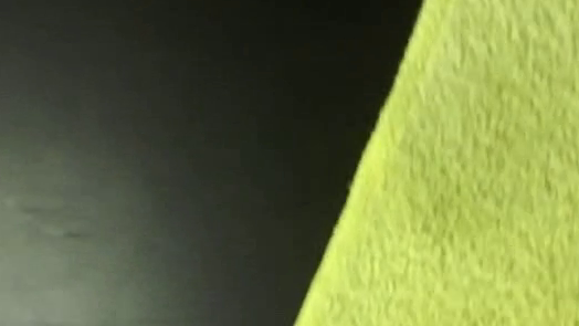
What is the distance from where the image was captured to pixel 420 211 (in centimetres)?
21.0

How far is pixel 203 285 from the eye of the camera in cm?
22.6

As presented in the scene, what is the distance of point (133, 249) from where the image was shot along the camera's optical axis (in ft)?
0.745

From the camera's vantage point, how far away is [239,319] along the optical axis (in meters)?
0.226

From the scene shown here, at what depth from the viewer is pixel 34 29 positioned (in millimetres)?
220

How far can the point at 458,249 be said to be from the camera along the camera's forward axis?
0.209 m

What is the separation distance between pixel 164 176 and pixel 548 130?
10.1 centimetres

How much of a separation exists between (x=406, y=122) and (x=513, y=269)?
0.047 meters

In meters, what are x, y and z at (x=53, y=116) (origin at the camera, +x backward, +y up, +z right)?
(-0.224, 0.012, -0.064)

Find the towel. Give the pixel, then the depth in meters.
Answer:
(544, 212), 0.203 meters

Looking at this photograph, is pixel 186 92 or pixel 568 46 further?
pixel 186 92

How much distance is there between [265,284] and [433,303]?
0.046m

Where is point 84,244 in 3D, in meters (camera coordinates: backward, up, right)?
(-0.229, -0.023, -0.058)

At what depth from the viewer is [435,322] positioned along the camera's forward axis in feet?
0.702

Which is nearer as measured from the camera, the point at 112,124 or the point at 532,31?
the point at 532,31

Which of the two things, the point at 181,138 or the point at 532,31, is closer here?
the point at 532,31

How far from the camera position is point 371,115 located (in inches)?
8.26

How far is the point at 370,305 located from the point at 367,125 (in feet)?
0.160
